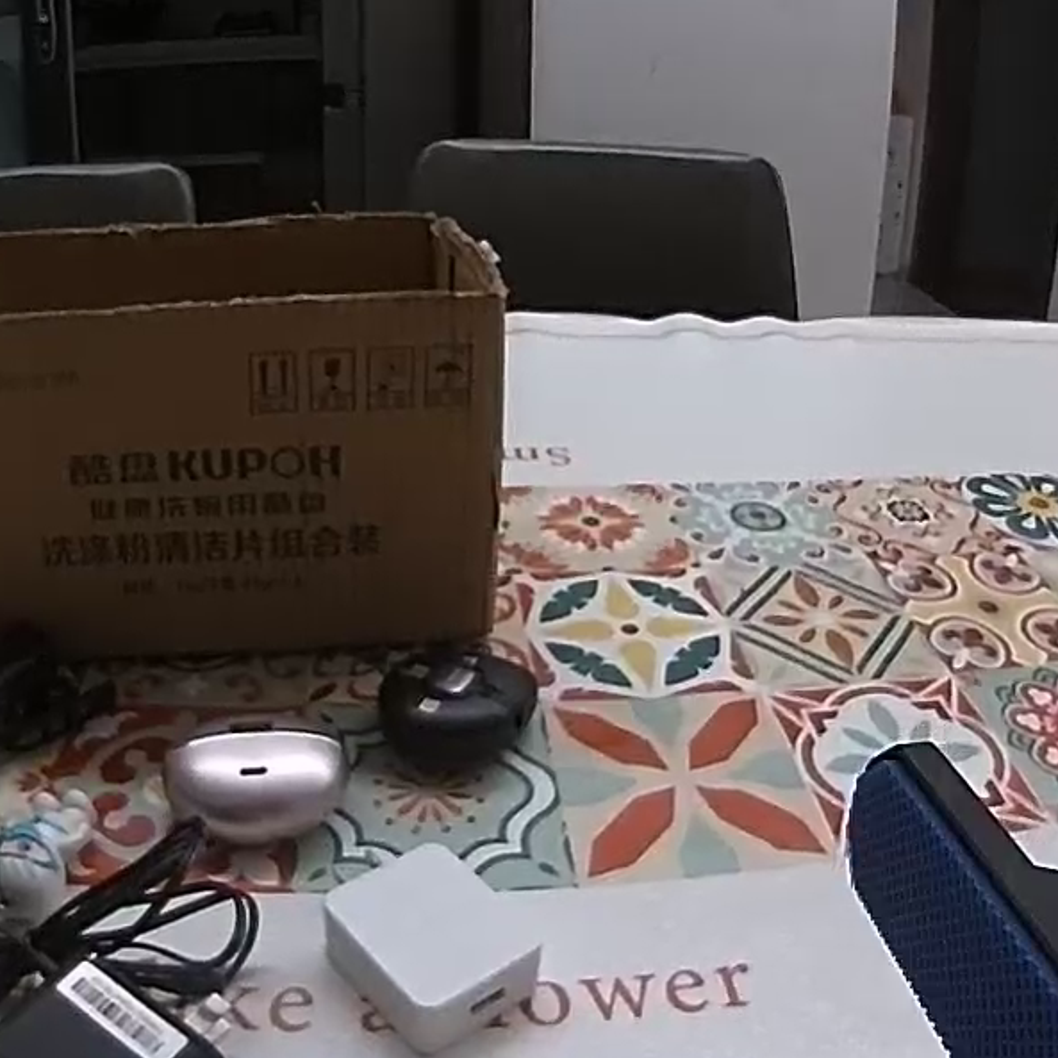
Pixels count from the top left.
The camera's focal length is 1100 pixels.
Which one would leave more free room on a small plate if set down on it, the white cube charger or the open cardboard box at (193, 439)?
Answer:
the white cube charger
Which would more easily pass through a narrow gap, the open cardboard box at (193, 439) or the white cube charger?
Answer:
the white cube charger
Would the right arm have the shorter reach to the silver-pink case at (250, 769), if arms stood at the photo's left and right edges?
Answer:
no
